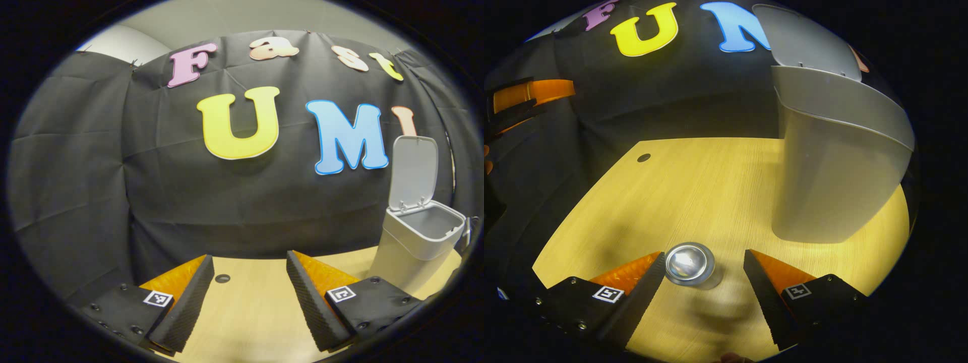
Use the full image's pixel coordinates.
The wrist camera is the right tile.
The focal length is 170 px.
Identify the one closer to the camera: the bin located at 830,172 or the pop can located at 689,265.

the bin

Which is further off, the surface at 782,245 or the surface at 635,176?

the surface at 635,176

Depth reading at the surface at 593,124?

56.3 cm

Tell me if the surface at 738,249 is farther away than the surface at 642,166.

no

